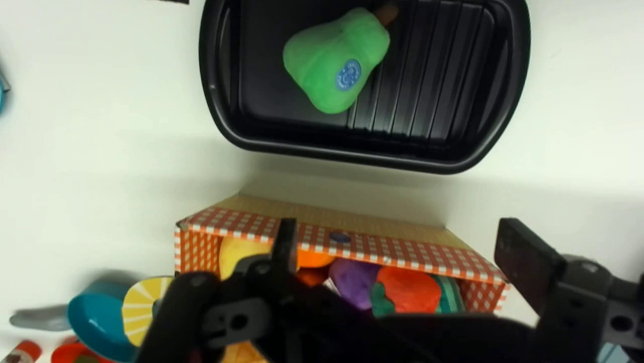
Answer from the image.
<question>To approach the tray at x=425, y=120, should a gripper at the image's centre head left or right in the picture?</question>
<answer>Right.</answer>
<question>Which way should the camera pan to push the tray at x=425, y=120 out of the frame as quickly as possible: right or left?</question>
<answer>Left.</answer>
